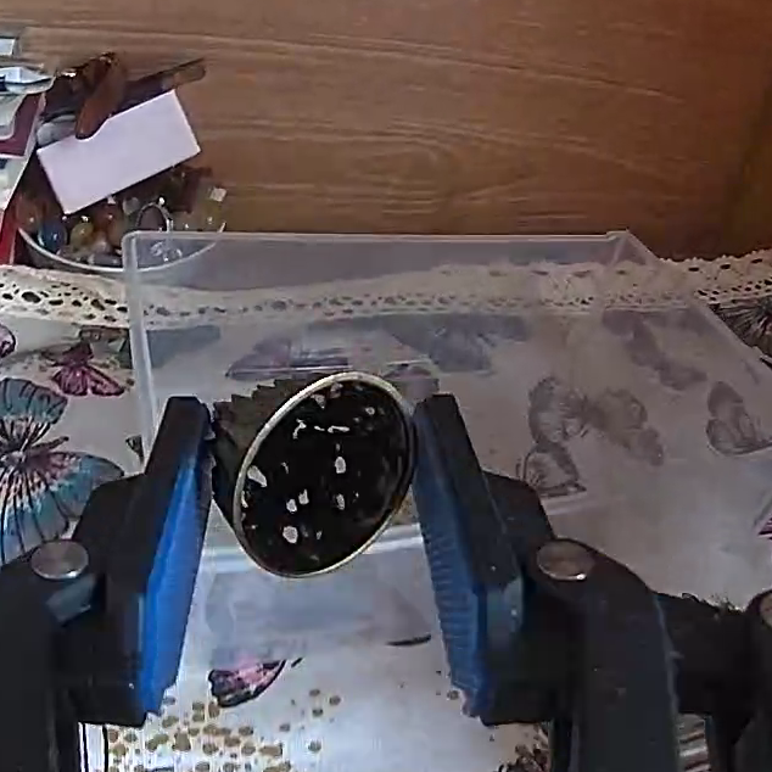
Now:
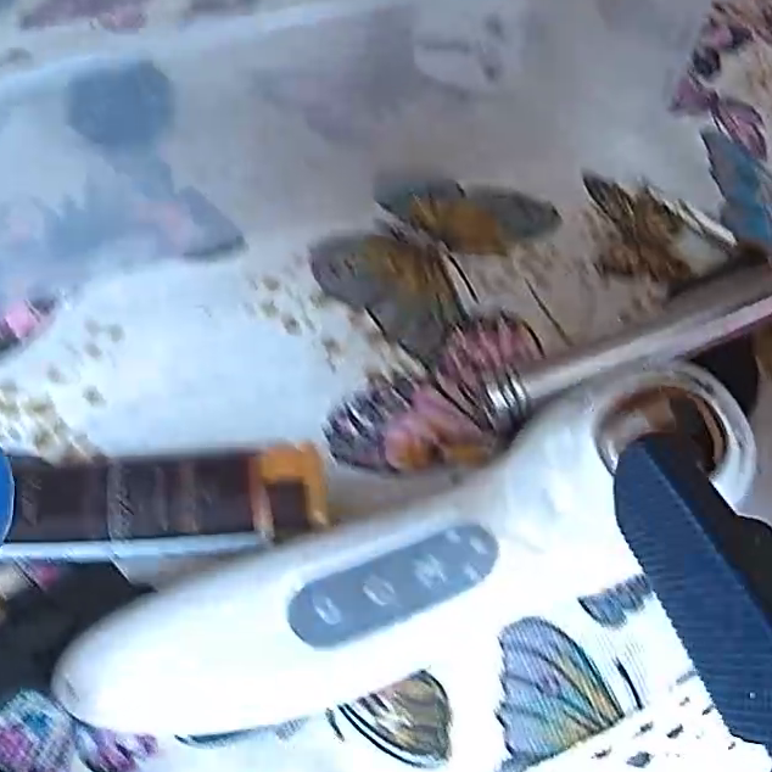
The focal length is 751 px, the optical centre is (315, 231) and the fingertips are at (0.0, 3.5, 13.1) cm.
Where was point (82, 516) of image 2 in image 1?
out of view
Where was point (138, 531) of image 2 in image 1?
out of view
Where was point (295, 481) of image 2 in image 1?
out of view
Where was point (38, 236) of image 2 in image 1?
[265, 604]
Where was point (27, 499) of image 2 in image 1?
out of view
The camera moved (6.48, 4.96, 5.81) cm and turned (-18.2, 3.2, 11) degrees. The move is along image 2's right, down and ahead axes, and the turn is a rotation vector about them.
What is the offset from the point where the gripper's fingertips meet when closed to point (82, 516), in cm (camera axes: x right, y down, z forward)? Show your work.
Same point in image 1: out of view, so can't triangulate
Depth ≈ 14.2 cm
Right of the camera ≈ -4.8 cm
Down from the camera ≈ 5.9 cm
From the fingertips = (right, down, depth) − fingertips = (-4.8, 5.9, 14.2) − (0.0, 3.5, 13.1) = (-4.8, 2.4, 1.1) cm
Between the fingers? no
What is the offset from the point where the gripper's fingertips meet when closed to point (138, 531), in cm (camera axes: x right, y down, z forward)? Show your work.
Same point in image 1: out of view, so can't triangulate
Depth ≈ 14.1 cm
Right of the camera ≈ -3.6 cm
Down from the camera ≈ 6.1 cm
From the fingertips = (right, down, depth) − fingertips = (-3.6, 6.1, 14.1) − (0.0, 3.5, 13.1) = (-3.6, 2.6, 1.0) cm
Between the fingers? no
